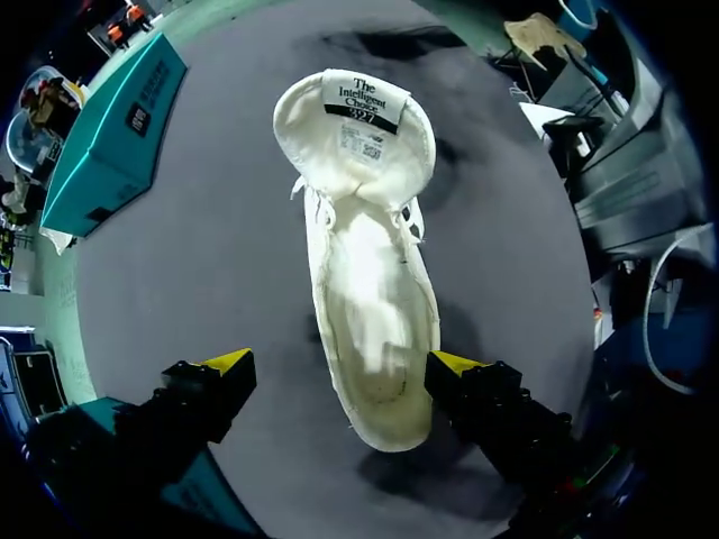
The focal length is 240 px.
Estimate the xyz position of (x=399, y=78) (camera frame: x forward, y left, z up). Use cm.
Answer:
(26.5, -7.1, 28.5)

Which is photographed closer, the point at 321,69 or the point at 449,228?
the point at 449,228

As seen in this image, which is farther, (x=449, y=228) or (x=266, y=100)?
(x=266, y=100)

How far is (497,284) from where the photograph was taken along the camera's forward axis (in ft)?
0.749

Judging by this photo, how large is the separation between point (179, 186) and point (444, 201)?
0.351 m

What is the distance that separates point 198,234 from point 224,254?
5.2 centimetres

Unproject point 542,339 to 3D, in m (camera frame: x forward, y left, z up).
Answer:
(0.217, -0.238, -0.088)

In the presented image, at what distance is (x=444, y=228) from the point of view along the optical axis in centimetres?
23.8

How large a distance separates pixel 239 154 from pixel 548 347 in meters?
0.473

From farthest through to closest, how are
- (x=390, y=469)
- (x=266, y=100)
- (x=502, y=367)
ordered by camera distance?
1. (x=266, y=100)
2. (x=390, y=469)
3. (x=502, y=367)

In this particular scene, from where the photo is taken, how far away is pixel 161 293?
244 mm

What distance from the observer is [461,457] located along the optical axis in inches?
8.06

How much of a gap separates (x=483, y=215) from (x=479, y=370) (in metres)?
0.219

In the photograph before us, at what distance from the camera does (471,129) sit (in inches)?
9.87

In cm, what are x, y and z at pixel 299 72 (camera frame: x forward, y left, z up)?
(27.5, 8.3, 31.1)

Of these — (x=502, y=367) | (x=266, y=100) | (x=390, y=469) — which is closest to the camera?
(x=502, y=367)

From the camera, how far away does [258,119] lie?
265mm

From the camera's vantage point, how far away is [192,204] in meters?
0.255

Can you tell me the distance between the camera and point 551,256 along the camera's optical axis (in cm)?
22.8

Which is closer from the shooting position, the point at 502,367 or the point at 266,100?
the point at 502,367

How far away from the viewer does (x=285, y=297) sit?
0.237 m

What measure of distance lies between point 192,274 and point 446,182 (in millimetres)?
320

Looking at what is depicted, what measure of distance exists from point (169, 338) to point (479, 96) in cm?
57.1
